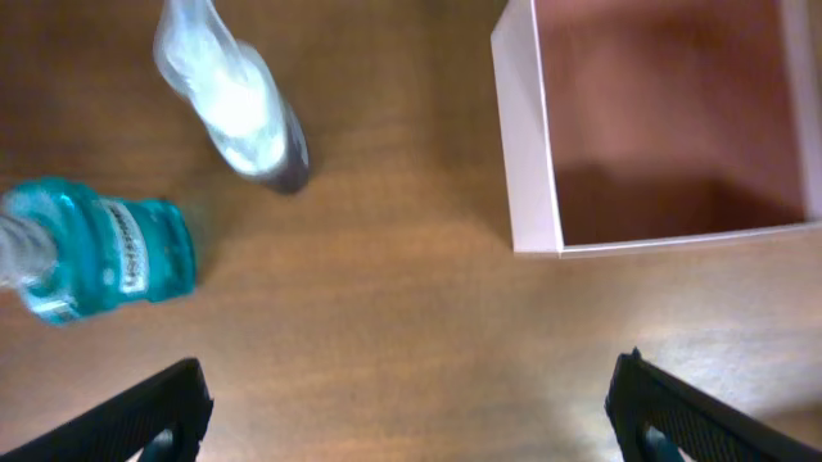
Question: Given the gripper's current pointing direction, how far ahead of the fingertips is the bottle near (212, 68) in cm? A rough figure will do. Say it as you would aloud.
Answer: twelve centimetres

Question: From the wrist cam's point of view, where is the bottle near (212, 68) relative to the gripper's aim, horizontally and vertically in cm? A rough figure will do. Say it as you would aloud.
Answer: nine centimetres to the left, then six centimetres up

